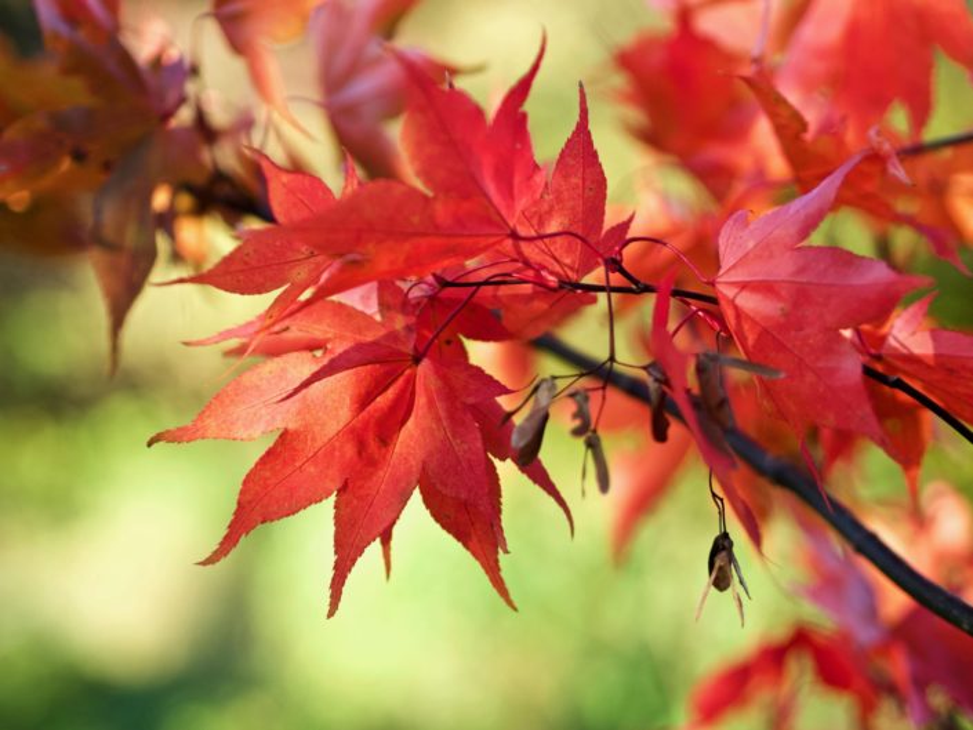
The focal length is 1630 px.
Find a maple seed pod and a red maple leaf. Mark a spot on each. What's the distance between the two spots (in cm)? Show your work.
Maple seed pod: pixel (723, 573), depth ~ 32.1 cm
Red maple leaf: pixel (370, 443), depth ~ 33.8 cm
Offset in the image plane ~ 7.5 cm
Depth offset = 33.8 - 32.1 = 1.7 cm
Total distance = sqrt(offset in the image plane**2 + depth offset**2) = sqrt(7.5**2 + 1.7**2) = 7.7 cm
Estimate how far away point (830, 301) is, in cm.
30.9
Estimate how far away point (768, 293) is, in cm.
31.4
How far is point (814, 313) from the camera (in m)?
0.31
